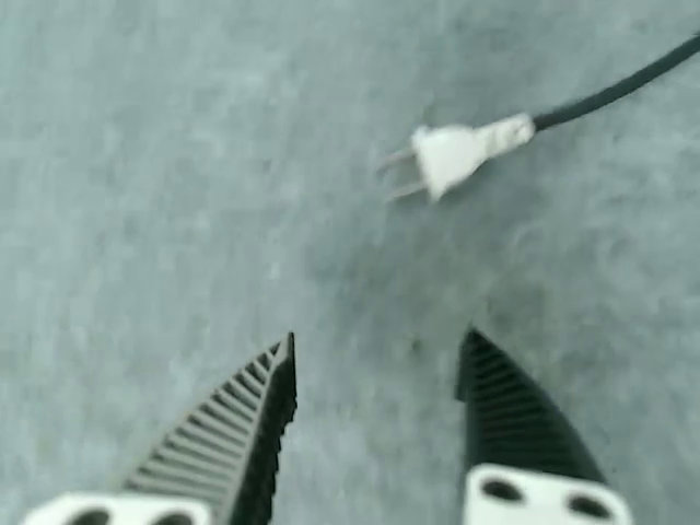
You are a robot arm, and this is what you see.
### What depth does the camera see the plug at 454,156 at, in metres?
0.174

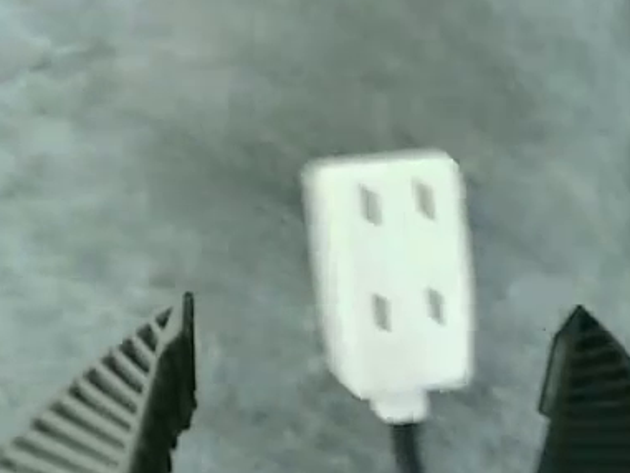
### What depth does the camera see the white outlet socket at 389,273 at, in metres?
0.154

